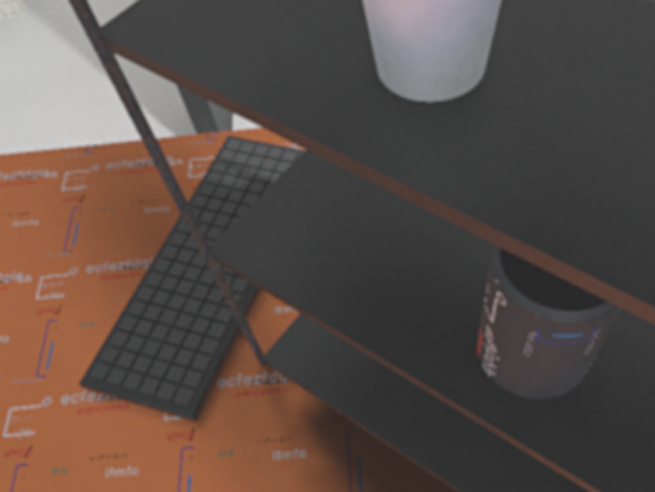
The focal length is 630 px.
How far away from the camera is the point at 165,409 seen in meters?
0.62

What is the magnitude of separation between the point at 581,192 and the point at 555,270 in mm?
35

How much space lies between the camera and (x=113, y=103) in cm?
229.9

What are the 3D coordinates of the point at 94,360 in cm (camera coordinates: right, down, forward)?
(-23.7, 11.9, 66.1)

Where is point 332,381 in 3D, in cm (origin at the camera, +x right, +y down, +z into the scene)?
(0.6, 13.5, 61.6)

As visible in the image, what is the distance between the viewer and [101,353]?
2.182 ft

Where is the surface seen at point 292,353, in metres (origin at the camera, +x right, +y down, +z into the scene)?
(-0.034, 0.111, 0.641)

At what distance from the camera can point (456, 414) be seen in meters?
0.58

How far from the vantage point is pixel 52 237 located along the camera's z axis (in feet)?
2.58

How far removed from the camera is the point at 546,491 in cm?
52.6

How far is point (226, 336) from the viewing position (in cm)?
65.7

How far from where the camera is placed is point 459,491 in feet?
1.77

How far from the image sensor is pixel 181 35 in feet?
1.07
